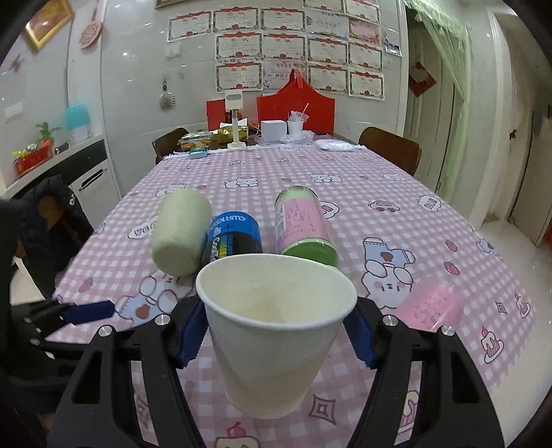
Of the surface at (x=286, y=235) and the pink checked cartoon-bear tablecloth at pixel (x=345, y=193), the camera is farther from the pink checked cartoon-bear tablecloth at pixel (x=345, y=193).
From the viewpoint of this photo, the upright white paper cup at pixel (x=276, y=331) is 6.6 centimeters away.
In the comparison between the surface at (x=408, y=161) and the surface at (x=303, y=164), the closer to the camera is the surface at (x=303, y=164).
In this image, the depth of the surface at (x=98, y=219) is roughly 100.6 centimeters.
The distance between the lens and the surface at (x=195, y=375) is 14.5 centimeters.
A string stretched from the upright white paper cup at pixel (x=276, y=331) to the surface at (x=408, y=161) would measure 87.3 centimeters.
